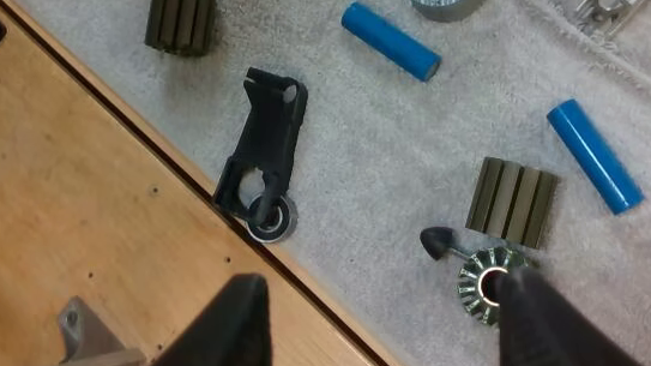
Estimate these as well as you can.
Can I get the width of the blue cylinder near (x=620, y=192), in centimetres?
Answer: 1.7
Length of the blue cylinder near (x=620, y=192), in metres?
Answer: 0.064
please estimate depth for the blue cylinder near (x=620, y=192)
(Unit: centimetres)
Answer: 38.3
